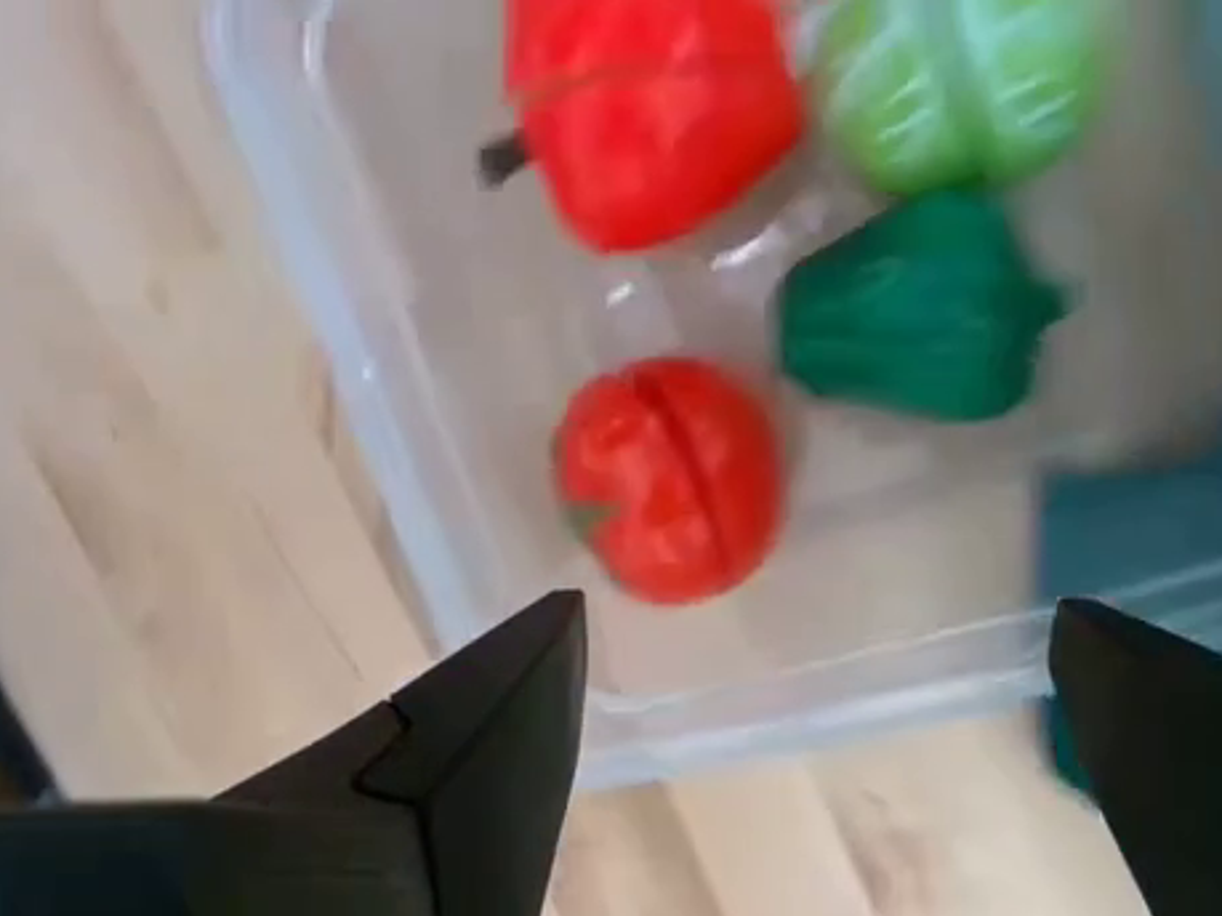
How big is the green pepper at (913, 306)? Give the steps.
Real size ≈ 5.5 cm
Edge pixels: (778, 306), (1063, 306)
Size in the image = 1063 - 778 = 285 px
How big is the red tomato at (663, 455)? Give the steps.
Real size ≈ 4.9 cm
Edge pixels: (627, 369), (720, 593)
Size in the image = sqrt((720 - 627)^2 + (593 - 369)^2) = 243 px
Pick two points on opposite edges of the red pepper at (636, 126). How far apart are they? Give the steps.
Real size ≈ 5.4 cm
Edge pixels: (520, 126), (802, 126)
Size in the image = 802 - 520 = 282 px
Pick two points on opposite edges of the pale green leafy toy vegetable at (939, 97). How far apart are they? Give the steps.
Real size ≈ 4.9 cm
Edge pixels: (818, 97), (1092, 97)
Size in the image = 1092 - 818 = 274 px
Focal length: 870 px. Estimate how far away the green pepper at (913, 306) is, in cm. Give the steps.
Depth = focal length * real size / size in the image = 870 * 5.5 / 285 = 16.8 cm
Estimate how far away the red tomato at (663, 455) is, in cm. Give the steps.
Depth = focal length * real size / size in the image = 870 * 4.9 / 243 = 17.5 cm
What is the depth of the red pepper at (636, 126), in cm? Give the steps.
Depth = focal length * real size / size in the image = 870 * 5.4 / 282 = 16.7 cm
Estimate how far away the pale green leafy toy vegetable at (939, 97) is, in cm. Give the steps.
Depth = focal length * real size / size in the image = 870 * 4.9 / 274 = 15.6 cm
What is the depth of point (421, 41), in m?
0.208
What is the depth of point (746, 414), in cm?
17.8
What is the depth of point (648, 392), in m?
0.172
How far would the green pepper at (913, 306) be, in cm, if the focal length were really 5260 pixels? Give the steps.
Depth = focal length * real size / size in the image = 5260 * 5.5 / 285 = 101.5 cm
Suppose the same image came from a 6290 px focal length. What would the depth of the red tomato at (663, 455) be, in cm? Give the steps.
Depth = focal length * real size / size in the image = 6290 * 4.9 / 243 = 126.8 cm
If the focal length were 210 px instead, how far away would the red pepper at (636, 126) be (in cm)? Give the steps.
Depth = focal length * real size / size in the image = 210 * 5.4 / 282 = 4.0 cm
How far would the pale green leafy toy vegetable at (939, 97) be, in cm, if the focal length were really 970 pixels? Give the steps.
Depth = focal length * real size / size in the image = 970 * 4.9 / 274 = 17.3 cm
